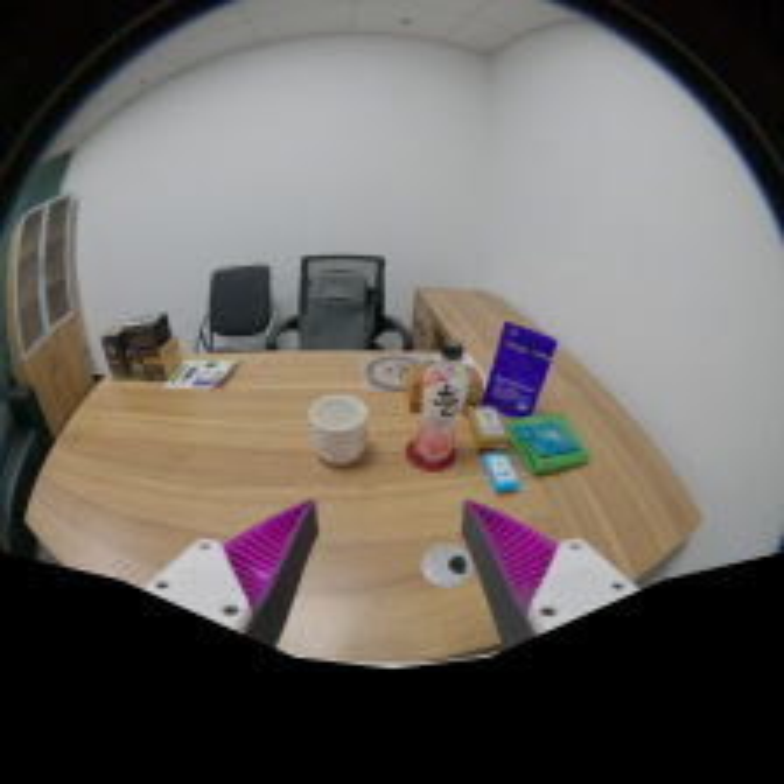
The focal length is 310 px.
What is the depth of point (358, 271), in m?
1.34
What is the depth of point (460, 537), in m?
0.40
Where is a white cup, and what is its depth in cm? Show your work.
Position in the image: (341, 435)
Opposite edges: (313, 430), (365, 430)
Apparent size = 365 - 313 = 52 px
Actual size ~ 7.9 cm
Distance from the camera = focal length * actual size / apparent size = 310 * 7.9 / 52 = 47.1 cm
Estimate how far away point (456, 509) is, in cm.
43.9
